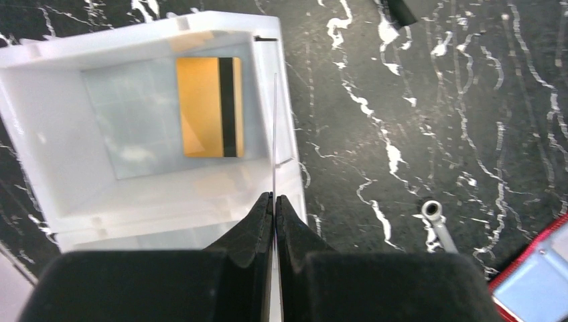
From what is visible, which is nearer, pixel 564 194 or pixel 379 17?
pixel 379 17

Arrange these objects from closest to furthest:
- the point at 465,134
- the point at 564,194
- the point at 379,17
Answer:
1. the point at 379,17
2. the point at 465,134
3. the point at 564,194

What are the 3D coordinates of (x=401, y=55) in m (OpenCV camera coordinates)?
(0.104, -0.092, 0.244)

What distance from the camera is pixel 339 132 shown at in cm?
26.3

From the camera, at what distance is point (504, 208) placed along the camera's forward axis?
0.947ft

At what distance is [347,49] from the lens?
24.2cm

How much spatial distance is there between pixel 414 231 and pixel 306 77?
189mm

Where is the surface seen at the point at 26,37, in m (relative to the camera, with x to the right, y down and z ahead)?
(-0.207, -0.103, 0.235)

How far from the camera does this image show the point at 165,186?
0.235m

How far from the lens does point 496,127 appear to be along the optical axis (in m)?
0.264

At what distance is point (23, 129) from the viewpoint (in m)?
0.177

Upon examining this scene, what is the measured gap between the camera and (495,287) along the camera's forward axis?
304 mm

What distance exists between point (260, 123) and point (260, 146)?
0.84 inches

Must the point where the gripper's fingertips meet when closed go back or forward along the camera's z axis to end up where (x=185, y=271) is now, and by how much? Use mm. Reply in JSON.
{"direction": "back", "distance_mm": 117}

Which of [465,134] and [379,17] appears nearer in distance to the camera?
[379,17]

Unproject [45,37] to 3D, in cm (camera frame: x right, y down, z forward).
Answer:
(-19.2, -10.3, 23.5)

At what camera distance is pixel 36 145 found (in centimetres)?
18.4

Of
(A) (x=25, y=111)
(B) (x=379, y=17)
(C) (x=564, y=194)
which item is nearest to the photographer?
(A) (x=25, y=111)

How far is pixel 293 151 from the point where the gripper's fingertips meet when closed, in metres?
0.078

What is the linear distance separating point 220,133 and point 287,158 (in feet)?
0.221

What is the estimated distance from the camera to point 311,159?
0.270 metres

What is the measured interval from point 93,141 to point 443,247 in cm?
35.1

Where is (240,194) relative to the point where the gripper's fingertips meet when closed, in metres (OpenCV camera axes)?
(-0.024, 0.004, 0.051)

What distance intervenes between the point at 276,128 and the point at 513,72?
21.7 centimetres

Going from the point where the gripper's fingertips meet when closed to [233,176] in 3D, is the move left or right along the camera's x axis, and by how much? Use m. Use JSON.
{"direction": "left", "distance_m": 0.034}

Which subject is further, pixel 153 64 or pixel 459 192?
pixel 459 192

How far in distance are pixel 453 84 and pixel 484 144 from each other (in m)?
0.067
